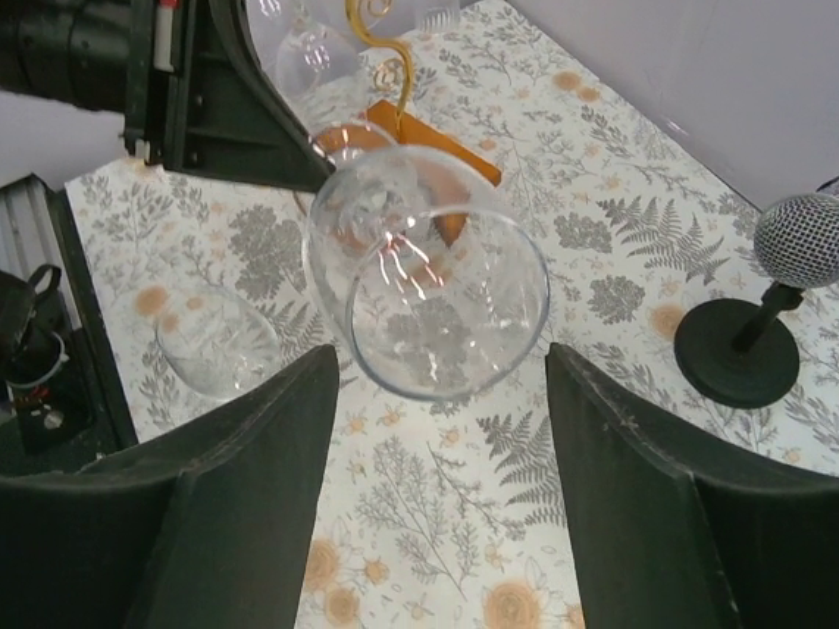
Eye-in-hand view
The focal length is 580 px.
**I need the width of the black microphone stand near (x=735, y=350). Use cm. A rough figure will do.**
11 centimeters.

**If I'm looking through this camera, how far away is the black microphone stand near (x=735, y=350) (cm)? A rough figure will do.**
55 centimeters.

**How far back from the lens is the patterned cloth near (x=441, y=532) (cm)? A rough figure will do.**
50 centimeters.

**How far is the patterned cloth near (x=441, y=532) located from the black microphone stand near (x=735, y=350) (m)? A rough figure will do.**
0.33 meters.

